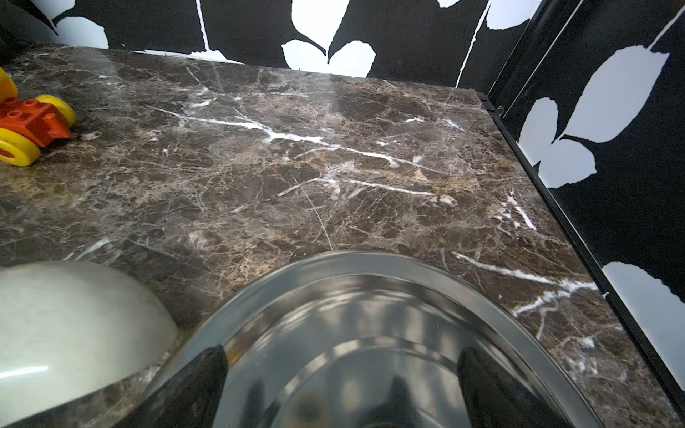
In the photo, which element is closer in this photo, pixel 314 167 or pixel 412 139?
pixel 314 167

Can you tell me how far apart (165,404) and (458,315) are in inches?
6.44

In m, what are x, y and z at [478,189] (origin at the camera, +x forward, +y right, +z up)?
(0.246, 0.143, 0.029)

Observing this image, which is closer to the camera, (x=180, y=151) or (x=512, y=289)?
(x=512, y=289)

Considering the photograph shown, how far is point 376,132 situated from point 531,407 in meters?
0.263

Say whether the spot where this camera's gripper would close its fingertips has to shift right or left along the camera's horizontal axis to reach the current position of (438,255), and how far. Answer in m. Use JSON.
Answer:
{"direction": "right", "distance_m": 0.081}

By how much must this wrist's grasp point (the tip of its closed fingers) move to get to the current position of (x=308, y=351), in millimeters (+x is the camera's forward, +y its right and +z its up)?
(44, -19, -20)

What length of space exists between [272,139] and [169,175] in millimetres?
101

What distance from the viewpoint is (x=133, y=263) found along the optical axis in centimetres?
16.6

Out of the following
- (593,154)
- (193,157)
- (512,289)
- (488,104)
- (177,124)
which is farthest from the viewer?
(488,104)

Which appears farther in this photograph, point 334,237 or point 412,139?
point 412,139

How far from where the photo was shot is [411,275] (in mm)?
180

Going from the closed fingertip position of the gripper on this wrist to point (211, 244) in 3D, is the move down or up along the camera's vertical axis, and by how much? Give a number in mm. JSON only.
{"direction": "up", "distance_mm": 34}

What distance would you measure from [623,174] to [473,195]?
166 millimetres

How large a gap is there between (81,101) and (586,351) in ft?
1.635

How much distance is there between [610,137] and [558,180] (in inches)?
2.58

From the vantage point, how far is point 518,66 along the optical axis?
36.6 centimetres

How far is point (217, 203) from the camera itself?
0.660 feet

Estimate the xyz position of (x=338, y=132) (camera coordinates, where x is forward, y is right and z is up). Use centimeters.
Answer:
(27.4, 0.0, 9.3)

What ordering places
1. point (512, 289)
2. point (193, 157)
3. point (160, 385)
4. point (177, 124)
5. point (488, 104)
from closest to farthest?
point (160, 385), point (512, 289), point (193, 157), point (177, 124), point (488, 104)

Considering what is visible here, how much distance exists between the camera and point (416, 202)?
226 mm

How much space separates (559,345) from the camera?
16.6 centimetres

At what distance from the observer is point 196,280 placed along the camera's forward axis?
164 millimetres

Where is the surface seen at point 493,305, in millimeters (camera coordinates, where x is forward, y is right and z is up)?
(174, 113, -58)

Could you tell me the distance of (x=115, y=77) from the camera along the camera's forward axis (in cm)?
28.7

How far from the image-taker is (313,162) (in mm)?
242

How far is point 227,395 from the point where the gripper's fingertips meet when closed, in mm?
75
